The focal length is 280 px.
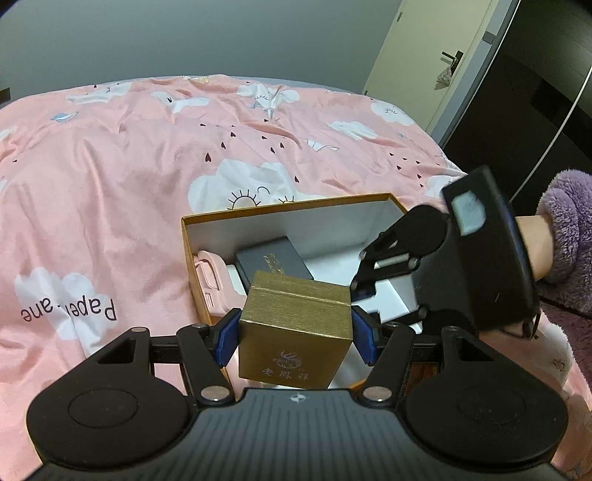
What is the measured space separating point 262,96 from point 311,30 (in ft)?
4.921

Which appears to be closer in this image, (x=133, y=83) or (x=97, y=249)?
(x=97, y=249)

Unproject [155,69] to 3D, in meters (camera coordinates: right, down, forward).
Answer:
(-0.923, -1.164, 1.346)

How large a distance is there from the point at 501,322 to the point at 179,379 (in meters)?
0.282

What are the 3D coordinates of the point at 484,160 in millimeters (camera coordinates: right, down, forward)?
(1405, -663, 1651)

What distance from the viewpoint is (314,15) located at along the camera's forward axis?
1.519 meters

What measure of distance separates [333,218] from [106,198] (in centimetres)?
30.8

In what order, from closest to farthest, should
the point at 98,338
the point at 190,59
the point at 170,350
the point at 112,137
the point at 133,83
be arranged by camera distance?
1. the point at 170,350
2. the point at 98,338
3. the point at 112,137
4. the point at 133,83
5. the point at 190,59

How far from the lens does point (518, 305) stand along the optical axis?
11.9cm

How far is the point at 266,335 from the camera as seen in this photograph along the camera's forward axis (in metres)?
0.127

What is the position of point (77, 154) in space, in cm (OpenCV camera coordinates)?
(-31.5, -13.4, 28.5)

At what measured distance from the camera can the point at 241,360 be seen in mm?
141

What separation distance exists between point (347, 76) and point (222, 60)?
3.822 ft

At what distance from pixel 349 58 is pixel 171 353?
258.5cm

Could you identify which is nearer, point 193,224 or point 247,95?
point 193,224

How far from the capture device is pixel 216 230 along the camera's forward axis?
0.968ft

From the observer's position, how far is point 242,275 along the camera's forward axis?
324mm

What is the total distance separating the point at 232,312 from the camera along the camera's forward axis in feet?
0.431

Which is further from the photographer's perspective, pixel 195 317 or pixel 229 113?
pixel 229 113

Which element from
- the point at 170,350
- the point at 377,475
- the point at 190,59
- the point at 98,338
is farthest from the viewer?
the point at 190,59

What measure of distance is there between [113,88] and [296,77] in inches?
69.27

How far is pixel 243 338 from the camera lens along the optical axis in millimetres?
130

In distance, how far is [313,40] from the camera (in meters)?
1.707
